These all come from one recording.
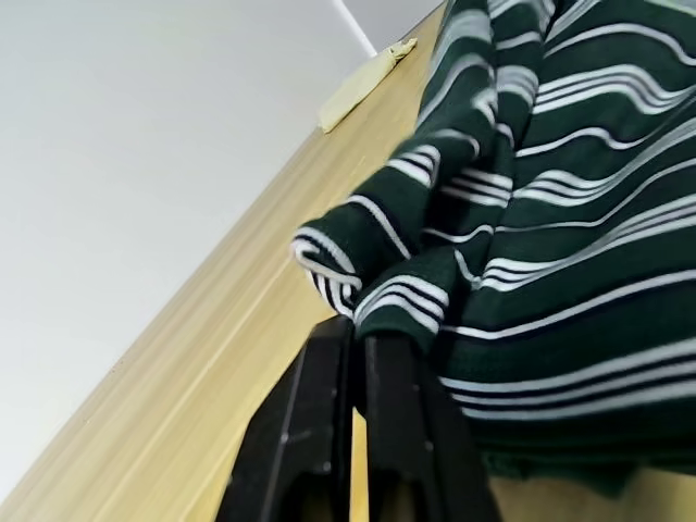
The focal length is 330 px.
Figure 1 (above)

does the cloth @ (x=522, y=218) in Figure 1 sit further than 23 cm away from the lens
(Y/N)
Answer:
N.
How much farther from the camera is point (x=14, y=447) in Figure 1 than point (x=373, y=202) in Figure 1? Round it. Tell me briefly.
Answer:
Around 38 cm, I think.
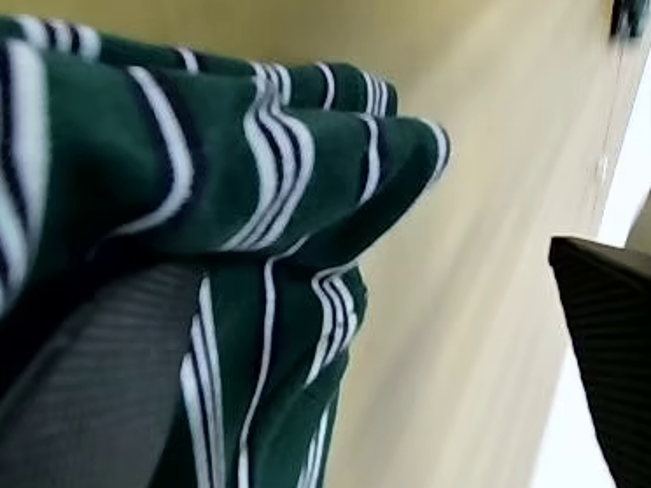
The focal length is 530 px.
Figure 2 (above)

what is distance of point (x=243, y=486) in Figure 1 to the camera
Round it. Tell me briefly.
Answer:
Somewhere near 5 cm.
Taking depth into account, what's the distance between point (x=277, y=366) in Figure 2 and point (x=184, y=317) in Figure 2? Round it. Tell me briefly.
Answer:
Looks like 4 cm.
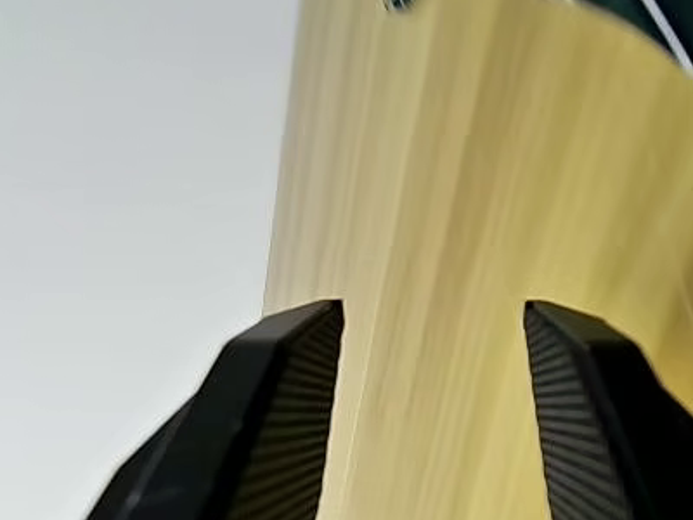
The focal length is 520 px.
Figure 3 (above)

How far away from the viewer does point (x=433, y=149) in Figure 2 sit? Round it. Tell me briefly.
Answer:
Point (x=433, y=149) in Figure 2 sits about 13 cm away.
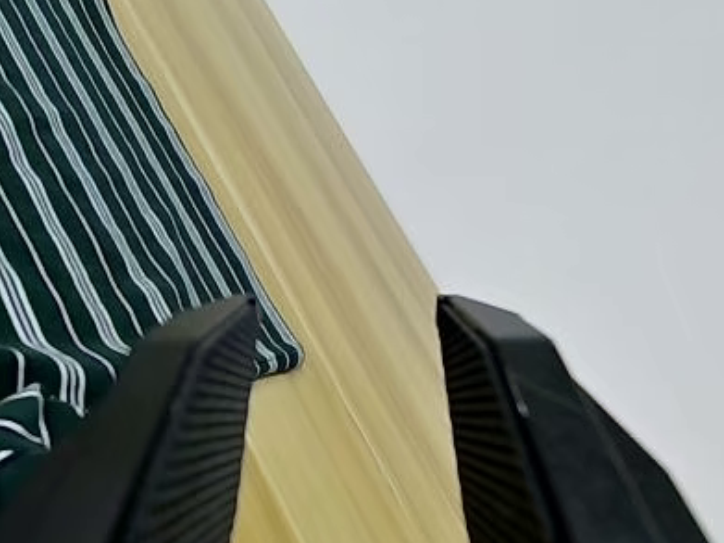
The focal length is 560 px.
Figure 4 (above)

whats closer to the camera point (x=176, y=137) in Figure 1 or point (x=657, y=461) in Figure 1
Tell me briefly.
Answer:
Point (x=657, y=461) in Figure 1, I think.
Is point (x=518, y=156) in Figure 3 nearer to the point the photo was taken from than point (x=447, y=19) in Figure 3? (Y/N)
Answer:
Y.
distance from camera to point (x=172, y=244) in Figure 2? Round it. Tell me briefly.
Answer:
8 cm, roughly.
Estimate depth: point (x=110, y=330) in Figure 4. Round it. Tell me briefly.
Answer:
Its depth is about 22 cm.
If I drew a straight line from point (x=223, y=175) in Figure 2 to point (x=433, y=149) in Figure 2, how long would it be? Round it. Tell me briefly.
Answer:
About 6 cm apart.
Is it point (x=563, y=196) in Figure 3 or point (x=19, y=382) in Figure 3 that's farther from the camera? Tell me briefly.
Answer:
Point (x=19, y=382) in Figure 3 is further away.
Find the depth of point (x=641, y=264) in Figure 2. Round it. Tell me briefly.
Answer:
I'd estimate 8 cm.
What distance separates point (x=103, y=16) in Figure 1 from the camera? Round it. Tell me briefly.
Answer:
I'd say 51 cm.
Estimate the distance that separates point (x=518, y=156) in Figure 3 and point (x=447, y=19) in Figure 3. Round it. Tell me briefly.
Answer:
Roughly 10 cm.
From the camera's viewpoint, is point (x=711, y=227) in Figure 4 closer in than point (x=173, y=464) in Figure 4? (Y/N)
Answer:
N.
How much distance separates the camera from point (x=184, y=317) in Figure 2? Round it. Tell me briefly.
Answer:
Around 9 cm.
